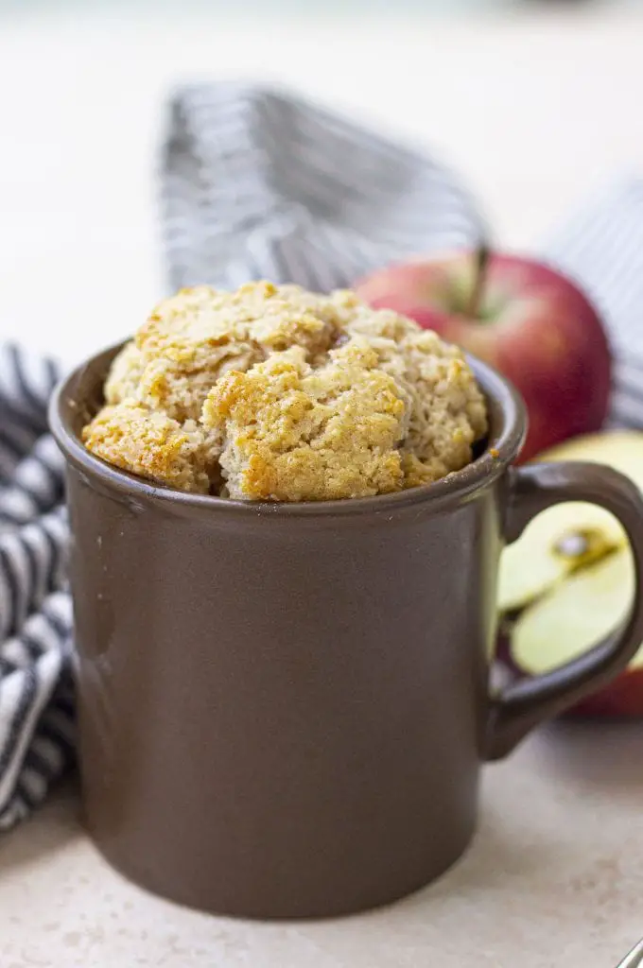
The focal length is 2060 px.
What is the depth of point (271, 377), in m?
0.359
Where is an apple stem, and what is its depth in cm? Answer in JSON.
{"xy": [478, 280], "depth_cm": 50.4}
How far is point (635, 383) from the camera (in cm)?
53.3
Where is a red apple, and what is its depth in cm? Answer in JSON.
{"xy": [512, 332], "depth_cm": 49.1}
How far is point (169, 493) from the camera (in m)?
0.350
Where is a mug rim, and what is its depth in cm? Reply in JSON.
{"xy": [351, 507], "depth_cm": 34.8}
